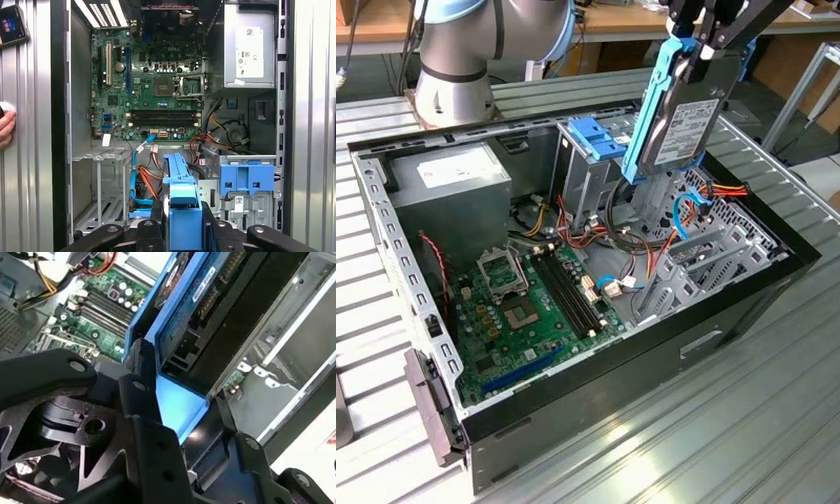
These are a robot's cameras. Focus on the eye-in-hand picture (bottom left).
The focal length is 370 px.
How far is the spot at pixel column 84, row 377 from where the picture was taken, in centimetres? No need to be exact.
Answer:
11 cm
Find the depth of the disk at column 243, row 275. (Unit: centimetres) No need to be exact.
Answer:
14 cm
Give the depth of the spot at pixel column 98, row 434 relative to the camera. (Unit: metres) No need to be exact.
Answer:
0.11 m
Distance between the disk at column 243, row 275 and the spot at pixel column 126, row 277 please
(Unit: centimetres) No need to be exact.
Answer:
32 cm
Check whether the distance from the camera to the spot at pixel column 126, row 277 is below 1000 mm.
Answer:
yes
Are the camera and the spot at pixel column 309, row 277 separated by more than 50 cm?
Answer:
no
